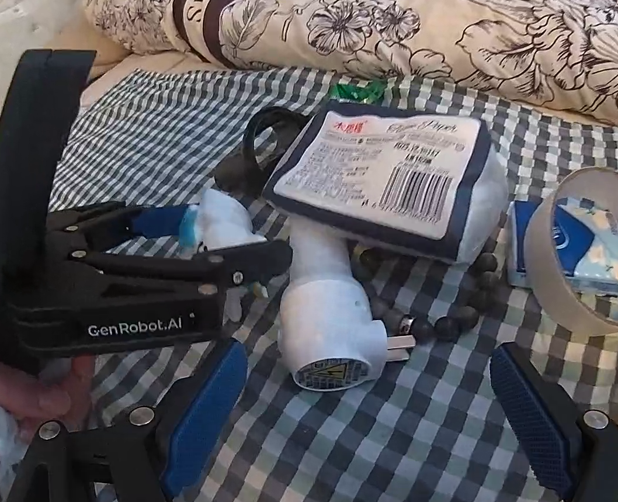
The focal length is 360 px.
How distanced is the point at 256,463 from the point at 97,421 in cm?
11.0

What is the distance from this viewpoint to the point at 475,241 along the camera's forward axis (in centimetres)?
15.0

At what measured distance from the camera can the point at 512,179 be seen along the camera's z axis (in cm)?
20.7

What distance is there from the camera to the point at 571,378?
12.9 cm

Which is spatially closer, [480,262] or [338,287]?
[338,287]

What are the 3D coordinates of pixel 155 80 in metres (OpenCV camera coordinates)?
(-0.247, -0.257, 0.480)

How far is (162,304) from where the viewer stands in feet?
0.378

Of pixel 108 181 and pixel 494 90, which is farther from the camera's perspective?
pixel 108 181

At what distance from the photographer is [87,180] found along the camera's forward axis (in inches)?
14.62

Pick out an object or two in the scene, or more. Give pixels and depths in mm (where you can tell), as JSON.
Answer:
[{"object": "dark bead bracelet", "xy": [459, 311]}, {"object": "white plug adapter", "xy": [327, 314], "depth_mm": 150}, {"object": "tissue pack", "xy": [388, 180], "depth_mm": 166}, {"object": "small blue tissue packet", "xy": [597, 257], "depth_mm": 140}]

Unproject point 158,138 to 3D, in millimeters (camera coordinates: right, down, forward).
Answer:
(-180, -128, 383)

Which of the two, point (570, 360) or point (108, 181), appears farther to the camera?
point (108, 181)

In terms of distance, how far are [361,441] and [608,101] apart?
0.300 m

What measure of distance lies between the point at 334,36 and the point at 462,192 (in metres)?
0.245

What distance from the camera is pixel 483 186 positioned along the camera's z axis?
150mm

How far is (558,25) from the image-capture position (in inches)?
7.72

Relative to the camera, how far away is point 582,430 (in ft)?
0.185

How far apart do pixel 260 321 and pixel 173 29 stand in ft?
1.607
